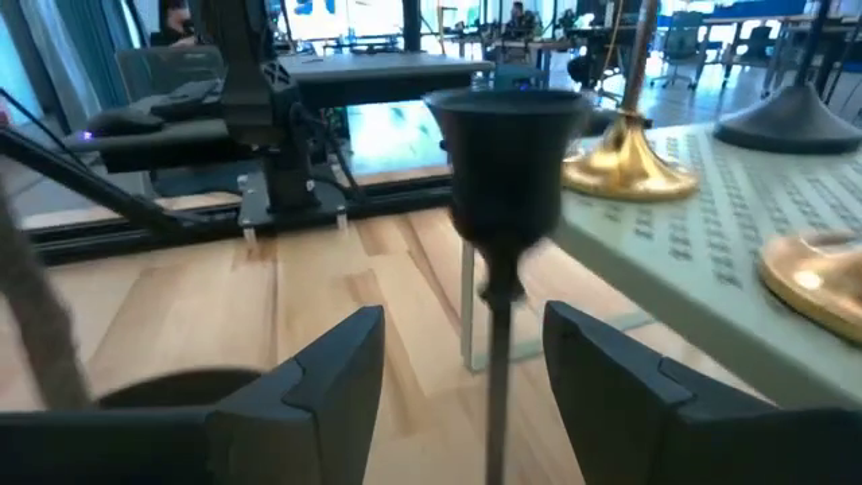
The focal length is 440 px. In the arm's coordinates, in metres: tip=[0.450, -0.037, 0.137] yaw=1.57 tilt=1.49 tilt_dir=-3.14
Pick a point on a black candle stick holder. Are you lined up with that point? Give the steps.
Black candle stick holder: at (501, 202)
Where the gripper would land if lowered vertically: (469, 318)
Error right in the image ≈ 0.005 m
Error up in the image ≈ -0.012 m, ignoring height (the point only appears above the landing spot because of the viewpoint)
Image right, in the arm's axes = (cos(yaw), sin(yaw)) = (cos(1.57), sin(1.57)) = (0.001, 1.000)
Image up, in the arm's axes = (-sin(yaw), cos(yaw)) = (-1.000, 0.001)
Move = error right × image right + error up × image up = 0.005 × (0.001, 1.000) + (-0.012) × (-1.000, 0.001) = (0.012, 0.005) m
New position = tip + move = (0.450, -0.037) + (0.012, 0.005) = (0.462, -0.032) m
Distance to move = √(0.012² + 0.005²) = 0.013 m
Lined up (within 0.02 m)? 0.013 < 0.02, so yes
